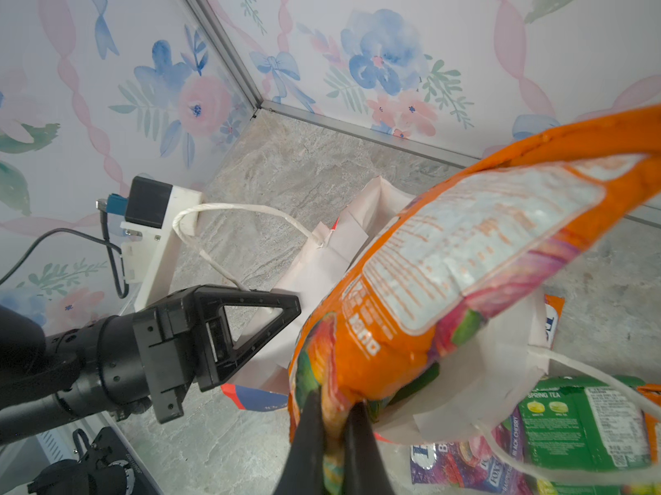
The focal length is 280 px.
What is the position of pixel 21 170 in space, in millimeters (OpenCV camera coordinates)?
(-503, -119, 455)

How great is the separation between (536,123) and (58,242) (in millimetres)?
852

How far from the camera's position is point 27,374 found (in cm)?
15.7

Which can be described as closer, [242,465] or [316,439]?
[316,439]

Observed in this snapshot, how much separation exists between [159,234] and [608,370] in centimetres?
52.9

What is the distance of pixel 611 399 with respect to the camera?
1.055 ft

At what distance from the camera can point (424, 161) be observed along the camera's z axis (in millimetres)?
536

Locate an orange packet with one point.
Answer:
(471, 265)

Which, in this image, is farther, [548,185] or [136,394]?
[136,394]

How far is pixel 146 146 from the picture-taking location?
60.1cm

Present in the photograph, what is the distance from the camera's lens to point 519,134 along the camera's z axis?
441mm

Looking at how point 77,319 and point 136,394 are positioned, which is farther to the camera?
point 77,319

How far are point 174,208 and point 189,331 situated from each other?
8.3 cm

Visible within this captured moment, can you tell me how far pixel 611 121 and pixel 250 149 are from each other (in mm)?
706

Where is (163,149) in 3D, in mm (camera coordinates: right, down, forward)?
(-379, -209, 635)

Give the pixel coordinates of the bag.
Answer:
(498, 388)

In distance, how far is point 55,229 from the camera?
20.16 inches

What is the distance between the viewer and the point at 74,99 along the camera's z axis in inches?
18.95

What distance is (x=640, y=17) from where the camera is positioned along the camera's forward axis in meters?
0.275
